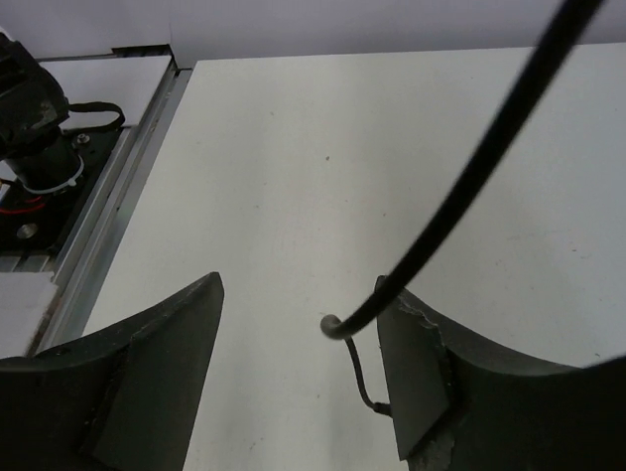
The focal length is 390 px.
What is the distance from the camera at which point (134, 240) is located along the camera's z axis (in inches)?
15.11

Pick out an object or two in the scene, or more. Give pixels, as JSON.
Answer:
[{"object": "cord", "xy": [463, 185]}]

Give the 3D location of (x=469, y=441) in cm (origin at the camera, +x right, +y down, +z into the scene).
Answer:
(2.7, 3.5, 6.5)

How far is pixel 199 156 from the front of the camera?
0.465 meters

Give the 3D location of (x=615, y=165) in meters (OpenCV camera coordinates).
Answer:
(0.329, -0.076, 0.418)

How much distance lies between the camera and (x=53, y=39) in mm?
628

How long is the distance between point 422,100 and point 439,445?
1.656 ft

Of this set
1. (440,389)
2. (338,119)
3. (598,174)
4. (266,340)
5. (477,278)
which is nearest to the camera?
(440,389)

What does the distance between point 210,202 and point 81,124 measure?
0.807ft

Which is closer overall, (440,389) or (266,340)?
(440,389)

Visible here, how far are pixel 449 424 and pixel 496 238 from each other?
329mm

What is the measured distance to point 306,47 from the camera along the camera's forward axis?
63.1 centimetres

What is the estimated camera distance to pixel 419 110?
50.2 centimetres

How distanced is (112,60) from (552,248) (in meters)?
0.681

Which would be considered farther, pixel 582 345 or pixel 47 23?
pixel 47 23

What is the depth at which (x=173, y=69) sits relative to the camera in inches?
24.95

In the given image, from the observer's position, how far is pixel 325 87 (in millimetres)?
549

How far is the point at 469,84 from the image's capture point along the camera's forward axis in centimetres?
53.5
